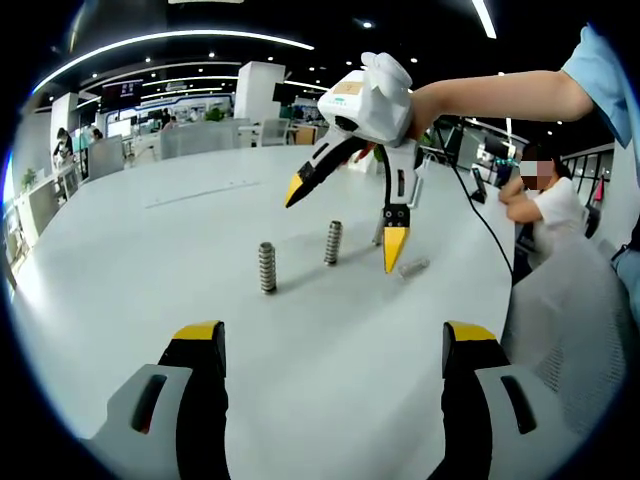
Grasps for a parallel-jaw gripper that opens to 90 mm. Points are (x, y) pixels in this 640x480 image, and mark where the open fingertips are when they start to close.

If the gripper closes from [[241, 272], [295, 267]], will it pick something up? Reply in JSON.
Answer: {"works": true}

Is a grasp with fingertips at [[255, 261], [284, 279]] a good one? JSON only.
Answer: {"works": true}

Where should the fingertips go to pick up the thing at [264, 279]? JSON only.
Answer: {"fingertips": [[248, 284], [284, 258]]}

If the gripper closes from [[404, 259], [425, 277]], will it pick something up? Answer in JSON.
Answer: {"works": true}

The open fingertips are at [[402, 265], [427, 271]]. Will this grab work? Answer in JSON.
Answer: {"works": false, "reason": "slips"}

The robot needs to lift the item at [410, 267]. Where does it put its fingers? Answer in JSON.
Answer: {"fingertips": [[407, 261], [423, 275]]}

